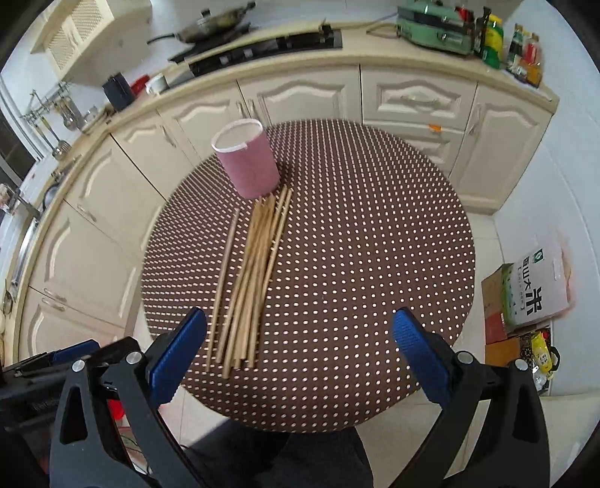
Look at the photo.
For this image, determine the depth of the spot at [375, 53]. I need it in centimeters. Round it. 48 centimeters
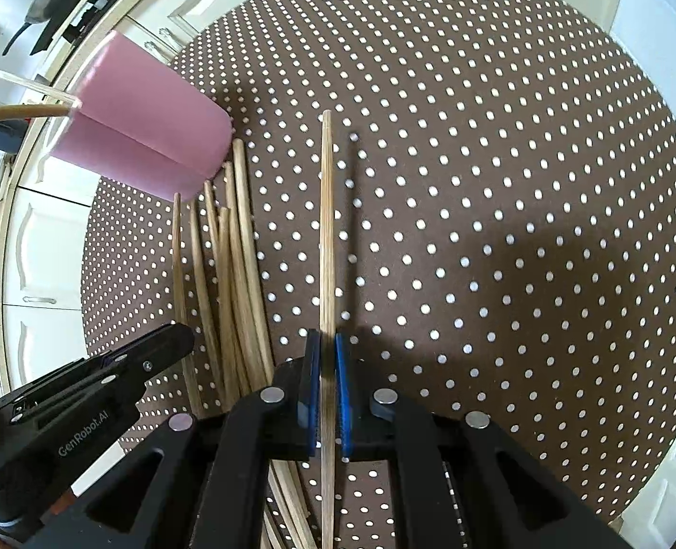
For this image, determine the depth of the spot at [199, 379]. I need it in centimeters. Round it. 16 centimeters
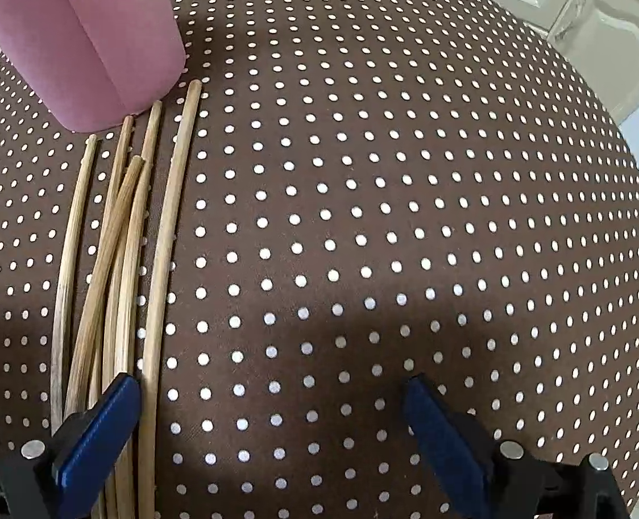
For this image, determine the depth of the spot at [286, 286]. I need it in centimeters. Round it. 12 centimeters
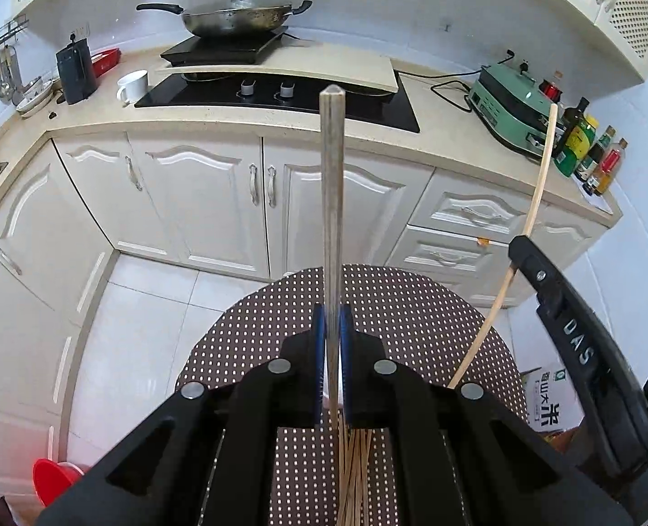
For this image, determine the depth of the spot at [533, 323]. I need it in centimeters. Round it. 104 centimeters
